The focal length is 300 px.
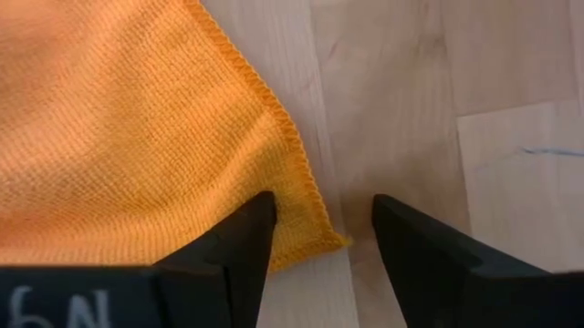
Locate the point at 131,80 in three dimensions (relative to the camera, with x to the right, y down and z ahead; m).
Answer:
(-0.053, -0.028, 0.097)

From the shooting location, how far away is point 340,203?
0.335ft

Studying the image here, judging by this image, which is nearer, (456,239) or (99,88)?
(456,239)

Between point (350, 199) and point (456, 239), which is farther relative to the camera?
point (350, 199)

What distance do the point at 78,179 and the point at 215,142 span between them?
45 mm

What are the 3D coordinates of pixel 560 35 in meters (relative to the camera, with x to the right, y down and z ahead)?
(0.089, -0.043, 0.097)

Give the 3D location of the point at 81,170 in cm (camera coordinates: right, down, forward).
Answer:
(-6.7, 0.2, 9.3)

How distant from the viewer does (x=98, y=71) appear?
9.5 centimetres

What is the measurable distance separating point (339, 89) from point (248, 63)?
0.031 metres

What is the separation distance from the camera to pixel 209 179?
0.329 ft

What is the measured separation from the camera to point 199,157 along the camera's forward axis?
0.325 ft

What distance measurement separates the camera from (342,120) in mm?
100

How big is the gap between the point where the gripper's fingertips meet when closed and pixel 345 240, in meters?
0.013

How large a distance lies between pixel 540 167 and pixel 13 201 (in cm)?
17.3

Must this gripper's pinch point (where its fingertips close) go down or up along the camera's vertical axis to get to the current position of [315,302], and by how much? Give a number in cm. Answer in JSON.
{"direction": "down", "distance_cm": 3.0}

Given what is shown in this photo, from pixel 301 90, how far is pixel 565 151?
9.3 cm

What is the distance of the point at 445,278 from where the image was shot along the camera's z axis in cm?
6.3

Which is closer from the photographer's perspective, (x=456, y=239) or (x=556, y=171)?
(x=456, y=239)

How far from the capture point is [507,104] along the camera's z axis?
3.86 inches

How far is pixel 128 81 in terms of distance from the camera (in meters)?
0.097

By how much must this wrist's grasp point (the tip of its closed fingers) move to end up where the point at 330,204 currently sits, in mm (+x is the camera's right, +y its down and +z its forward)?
(3, -5, -7)

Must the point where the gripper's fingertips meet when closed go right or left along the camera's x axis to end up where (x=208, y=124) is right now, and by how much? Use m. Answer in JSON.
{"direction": "left", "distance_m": 0.038}

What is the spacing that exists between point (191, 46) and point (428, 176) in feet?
0.300

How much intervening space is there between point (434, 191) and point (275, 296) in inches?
2.62

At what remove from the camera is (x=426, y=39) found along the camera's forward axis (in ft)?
0.316
